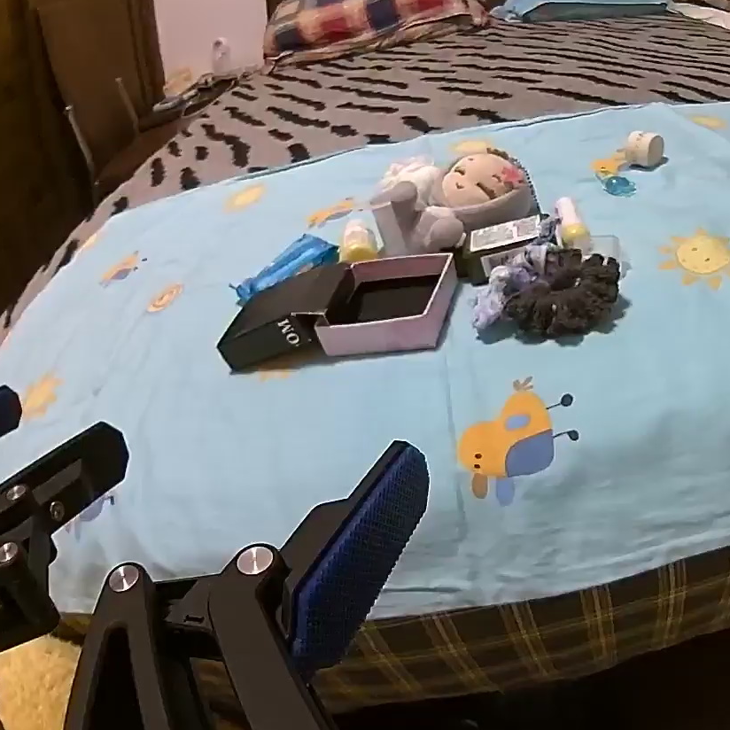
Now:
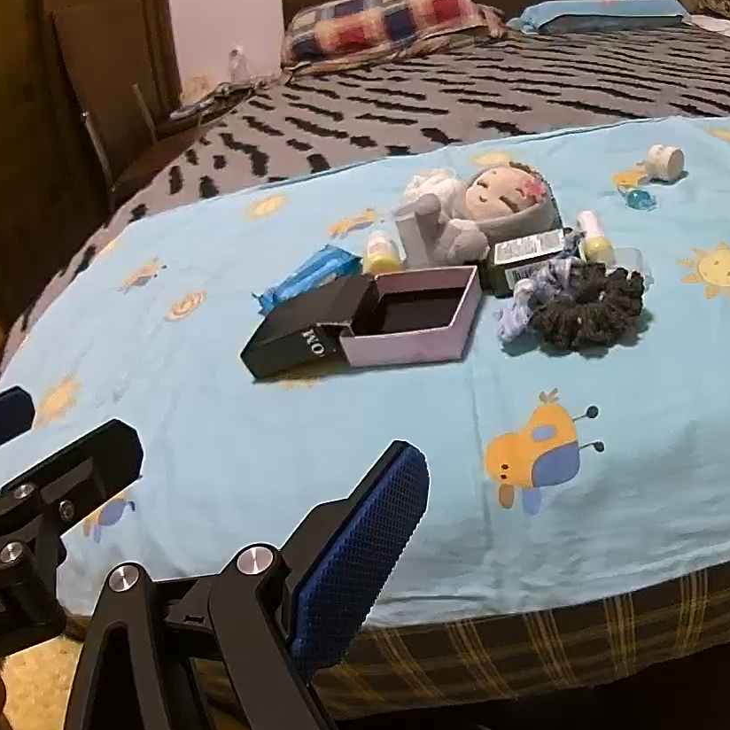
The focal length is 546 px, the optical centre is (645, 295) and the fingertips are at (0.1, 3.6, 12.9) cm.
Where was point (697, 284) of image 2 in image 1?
[675, 271]
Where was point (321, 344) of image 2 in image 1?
[296, 333]
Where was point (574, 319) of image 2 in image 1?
[549, 306]
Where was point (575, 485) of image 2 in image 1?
[549, 475]
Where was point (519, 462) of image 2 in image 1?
[492, 451]
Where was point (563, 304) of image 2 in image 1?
[538, 290]
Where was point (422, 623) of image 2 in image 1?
[397, 615]
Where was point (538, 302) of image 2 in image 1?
[513, 289]
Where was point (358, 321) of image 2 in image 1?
[333, 310]
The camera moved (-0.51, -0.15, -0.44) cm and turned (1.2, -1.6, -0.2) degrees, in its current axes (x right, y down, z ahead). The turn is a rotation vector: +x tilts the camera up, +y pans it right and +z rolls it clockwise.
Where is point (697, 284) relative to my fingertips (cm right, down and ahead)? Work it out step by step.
In image 1: (675, 271)
Lens distortion: small
Corrected for the turn = (675, 271) rotated by (-1.2, 1.6, 0.2) degrees = (690, 283)
Disparity in x = 690 - 697 = -7 px, too small to triangulate
Estimated depth ~ 36.2 cm
Right of the camera = (x - centre x) * depth / focal length = (697 - 645) * 36.2 / 546 = 3.4 cm
Down from the camera = (y - centre y) * depth / focal length = (284 - 295) * 36.2 / 546 = -0.7 cm
From the fingertips = (right, down, depth) - fingertips = (3.4, -0.7, 36.2) - (0.1, 3.6, 12.9) = (3.3, -4.3, 23.3) cm
Between the fingers? no
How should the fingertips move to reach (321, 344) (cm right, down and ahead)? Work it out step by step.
In image 1: (296, 333)
Lens distortion: too large to triangulate
Estimated depth ~ 28.8 cm
Right of the camera ~ -19.7 cm
Down from the camera ~ 3.0 cm
From the fingertips = (right, down, depth) - fingertips = (-19.7, 3.0, 28.8) - (0.1, 3.6, 12.9) = (-19.8, -0.6, 15.9) cm
Between the fingers? no
